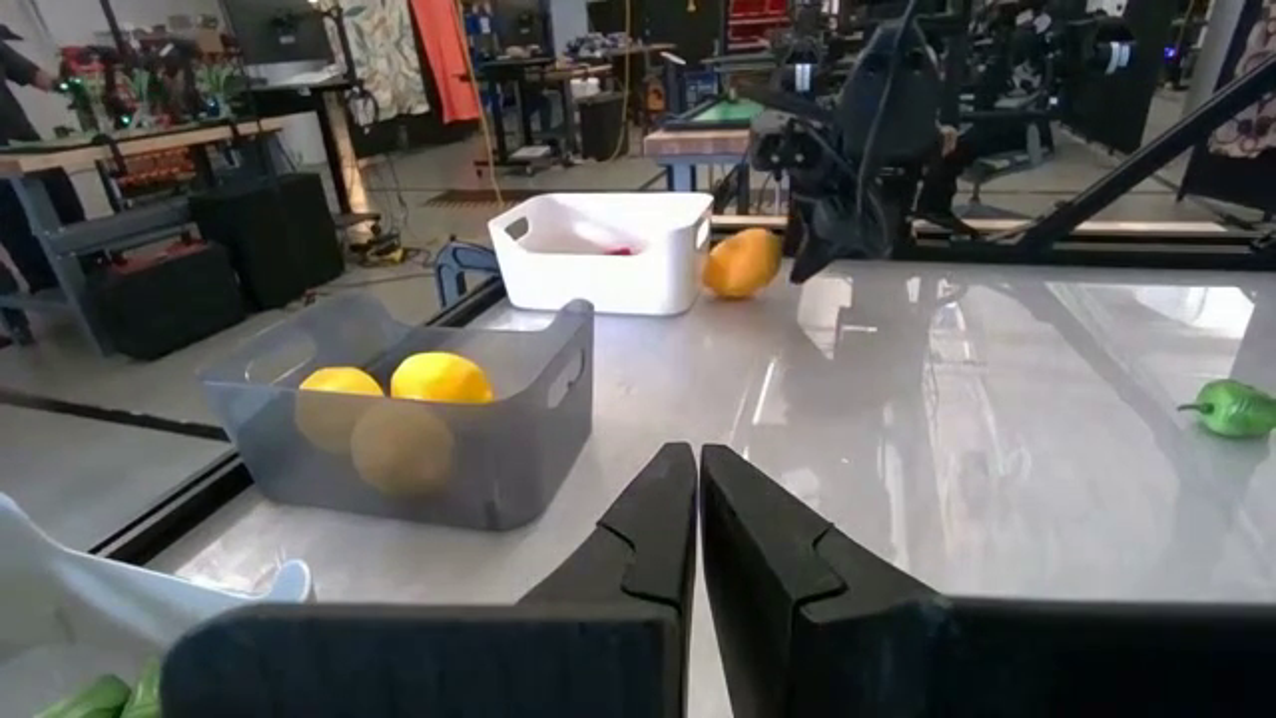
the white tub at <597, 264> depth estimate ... 55.6 centimetres
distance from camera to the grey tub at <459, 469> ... 31.9 centimetres
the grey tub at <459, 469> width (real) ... 20.8 centimetres
